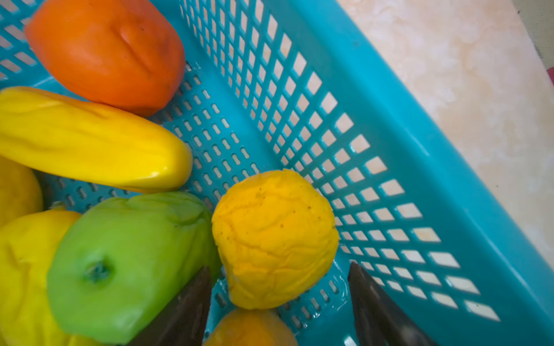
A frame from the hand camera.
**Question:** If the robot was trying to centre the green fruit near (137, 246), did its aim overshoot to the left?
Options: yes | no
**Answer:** no

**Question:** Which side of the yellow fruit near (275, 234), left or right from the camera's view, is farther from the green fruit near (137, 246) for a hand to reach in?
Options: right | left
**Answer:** right

